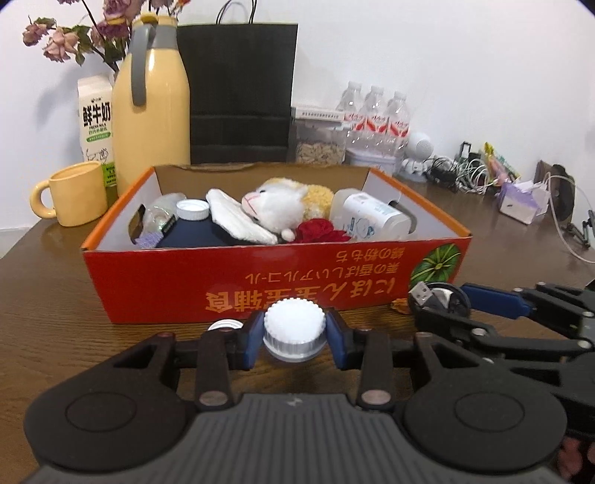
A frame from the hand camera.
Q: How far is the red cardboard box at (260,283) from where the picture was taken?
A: Its depth is about 0.192m.
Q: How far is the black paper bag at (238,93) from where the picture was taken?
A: Its depth is about 0.474m.
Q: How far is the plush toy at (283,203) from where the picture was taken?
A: Its depth is about 0.264m.
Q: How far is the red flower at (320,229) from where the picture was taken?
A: Its depth is about 0.260m.
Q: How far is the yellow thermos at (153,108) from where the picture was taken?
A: Its depth is about 0.334m.
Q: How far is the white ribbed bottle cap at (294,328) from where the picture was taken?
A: Its depth is about 0.135m.
